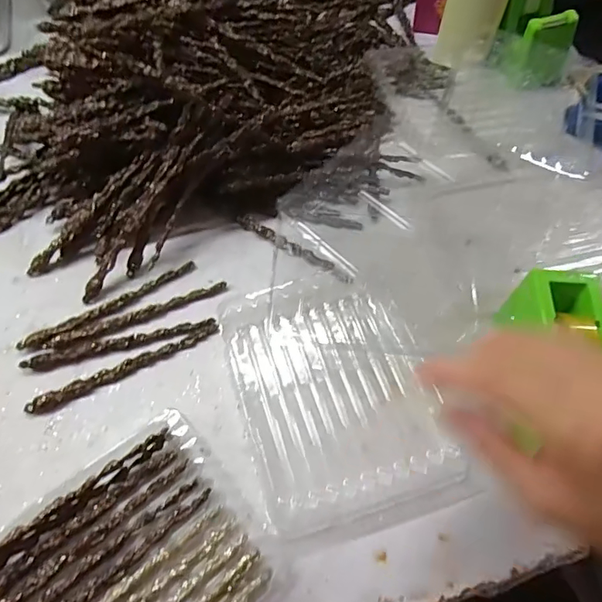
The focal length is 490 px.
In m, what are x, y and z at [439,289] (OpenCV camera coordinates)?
(0.123, -0.011, 0.433)

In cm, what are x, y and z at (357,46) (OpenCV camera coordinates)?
(6.4, -29.0, 55.7)

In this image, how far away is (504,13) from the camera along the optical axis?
536 mm

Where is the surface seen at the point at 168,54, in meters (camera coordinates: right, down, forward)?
(-0.109, -0.202, 0.400)

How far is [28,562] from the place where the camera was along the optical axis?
317 mm

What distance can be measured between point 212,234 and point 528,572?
0.36m

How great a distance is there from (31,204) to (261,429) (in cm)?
31.3

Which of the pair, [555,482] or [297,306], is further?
[297,306]

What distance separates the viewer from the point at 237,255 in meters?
0.45

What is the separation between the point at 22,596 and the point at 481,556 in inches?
11.66

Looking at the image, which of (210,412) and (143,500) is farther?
(210,412)

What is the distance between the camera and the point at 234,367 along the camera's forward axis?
15.30 inches

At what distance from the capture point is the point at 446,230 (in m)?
0.46

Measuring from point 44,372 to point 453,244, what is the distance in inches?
14.53

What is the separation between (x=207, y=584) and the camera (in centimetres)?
31.3

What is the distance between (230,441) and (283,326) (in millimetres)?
98

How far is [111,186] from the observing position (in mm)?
426

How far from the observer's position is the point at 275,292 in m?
0.39

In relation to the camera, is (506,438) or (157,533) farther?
(157,533)

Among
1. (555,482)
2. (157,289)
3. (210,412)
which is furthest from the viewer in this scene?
(157,289)

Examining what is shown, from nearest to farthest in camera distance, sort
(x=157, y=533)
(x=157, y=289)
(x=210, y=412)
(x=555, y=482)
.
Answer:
(x=555, y=482)
(x=157, y=533)
(x=210, y=412)
(x=157, y=289)

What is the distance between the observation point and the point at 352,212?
46.8 centimetres

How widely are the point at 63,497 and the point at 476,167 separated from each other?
0.46 metres
